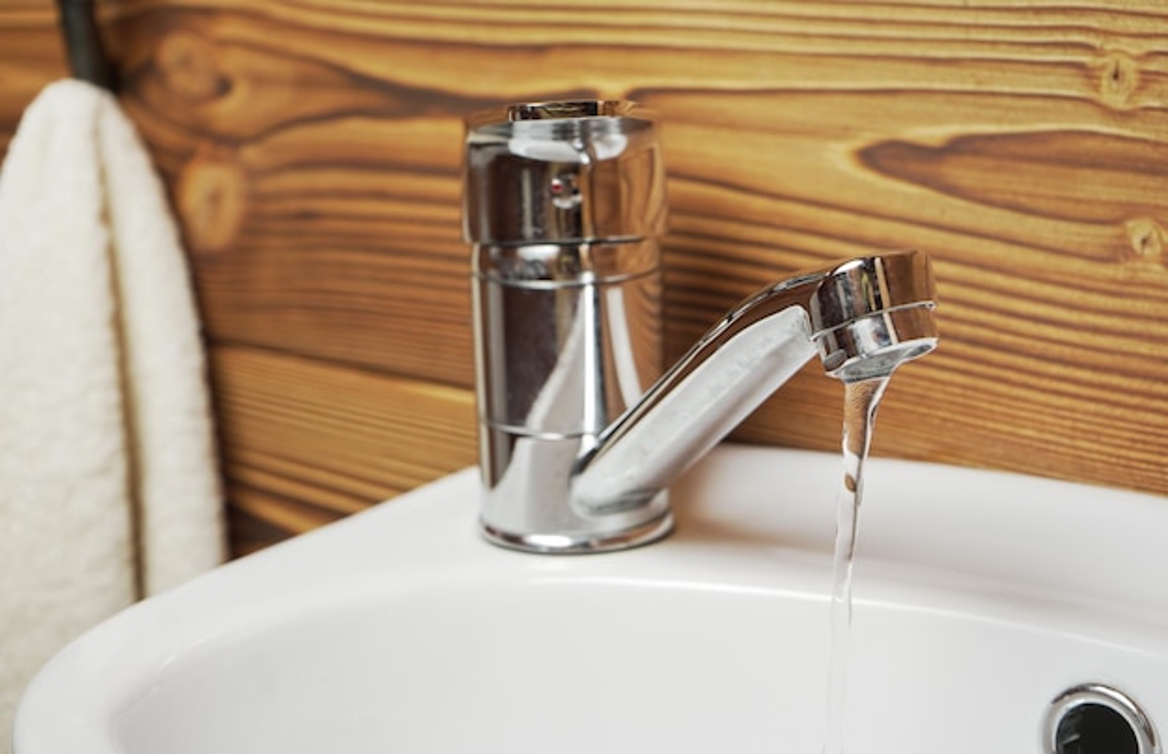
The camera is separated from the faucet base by 52.7 centimetres.
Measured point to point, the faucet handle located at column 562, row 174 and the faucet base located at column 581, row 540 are 9.3 centimetres apart.
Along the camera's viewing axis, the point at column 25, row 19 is 74.3 centimetres out.
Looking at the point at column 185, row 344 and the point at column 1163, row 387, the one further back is the point at column 185, row 344.
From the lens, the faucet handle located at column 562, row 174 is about 50.1 centimetres away.
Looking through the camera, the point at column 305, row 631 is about 50.2 centimetres away.
